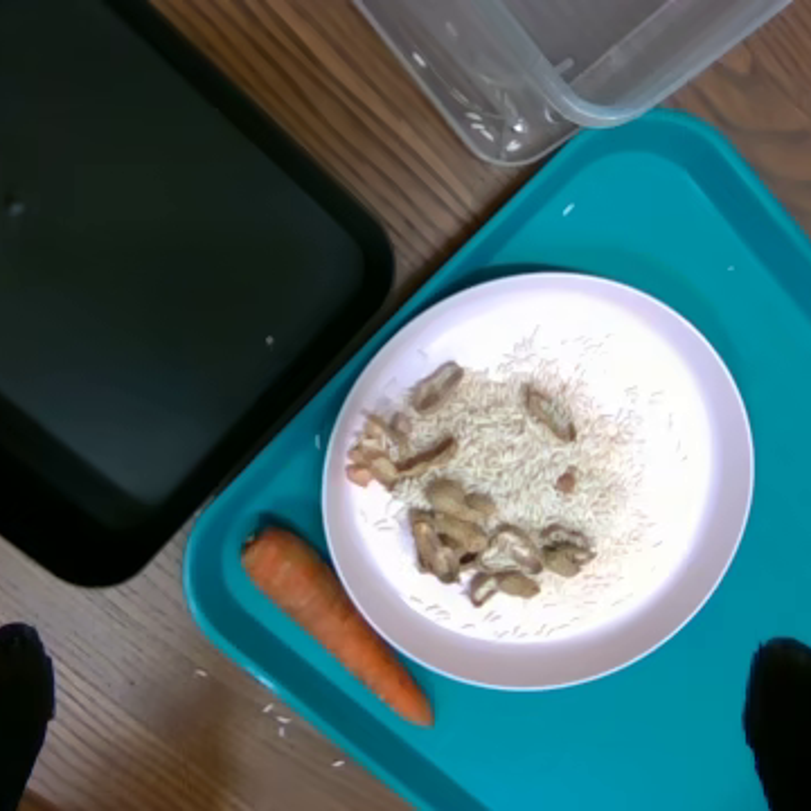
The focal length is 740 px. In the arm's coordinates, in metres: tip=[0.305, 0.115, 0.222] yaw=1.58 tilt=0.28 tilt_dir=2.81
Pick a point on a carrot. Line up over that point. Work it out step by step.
Carrot: at (287, 566)
Spot straight below the gripper: (350, 388)
Error right in the image ≈ -0.027 m
Error up in the image ≈ -0.073 m
Image right, in the arm's axes = (cos(yaw), sin(yaw)) = (cos(1.58), sin(1.58)) = (-0.009, 1.000)
Image up, in the arm's axes = (-sin(yaw), cos(yaw)) = (-1.000, -0.009)
Move = error right · image right + error up · image up = -0.027 · (-0.009, 1.000) + (-0.073) · (-1.000, -0.009) = (0.073, -0.026) m
Goal = tip + move = (0.305, 0.115) + (0.073, -0.026) = (0.378, 0.089) m
Length of the move = √(0.073² + (-0.026)²) = 0.077 m
Lined up already (within 0.02 m)? 0.077 ≥ 0.02, so no
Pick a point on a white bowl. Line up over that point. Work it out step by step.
White bowl: at (562, 312)
Spot straight below the gripper: (350, 388)
Error right in the image ≈ 0.090 m
Error up in the image ≈ 0.031 m
Image right, in the arm's axes = (cos(yaw), sin(yaw)) = (cos(1.58), sin(1.58)) = (-0.009, 1.000)
Image up, in the arm's axes = (-sin(yaw), cos(yaw)) = (-1.000, -0.009)
Move = error right · image right + error up · image up = 0.090 · (-0.009, 1.000) + 0.031 · (-1.000, -0.009) = (-0.032, 0.090) m
Goal = tip + move = (0.305, 0.115) + (-0.032, 0.090) = (0.273, 0.205) m
Length of the move = √((-0.032)² + 0.090²) = 0.096 m
Lined up already (within 0.02 m)? 0.096 ≥ 0.02, so no
